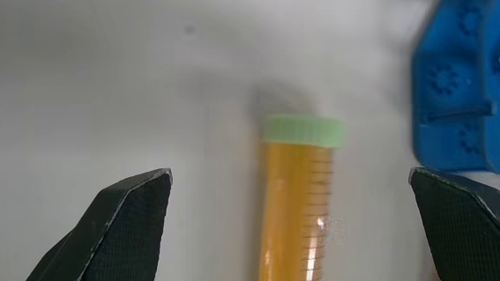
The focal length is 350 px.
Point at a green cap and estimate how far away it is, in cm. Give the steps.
Location: (319, 132)
Endpoints: (265, 127), (344, 134)
Apparent size = √((344 - 265)² + (134 - 127)²) = 79 px
True size ≈ 3.5 cm
Depth = focal length · true size / apparent size = 350 · 3.5 / 79 = 15.5 cm
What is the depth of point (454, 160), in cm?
18.6
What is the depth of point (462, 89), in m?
0.18
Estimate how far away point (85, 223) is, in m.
0.07
